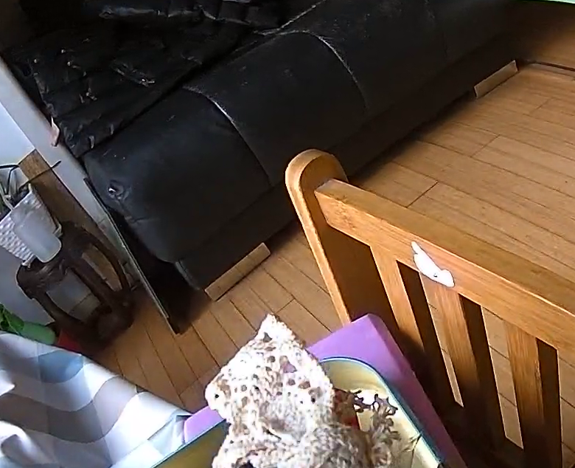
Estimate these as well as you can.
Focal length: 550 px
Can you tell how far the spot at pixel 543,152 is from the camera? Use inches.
39.5 inches
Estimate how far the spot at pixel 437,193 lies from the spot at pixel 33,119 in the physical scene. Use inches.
35.0 inches
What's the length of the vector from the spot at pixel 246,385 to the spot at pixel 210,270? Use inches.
37.8 inches
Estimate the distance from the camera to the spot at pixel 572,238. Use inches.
31.7 inches
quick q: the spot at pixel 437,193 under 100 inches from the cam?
yes
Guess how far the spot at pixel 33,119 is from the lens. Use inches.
44.9 inches
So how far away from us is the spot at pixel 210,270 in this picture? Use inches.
43.1 inches
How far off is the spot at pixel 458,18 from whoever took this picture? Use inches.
43.7 inches
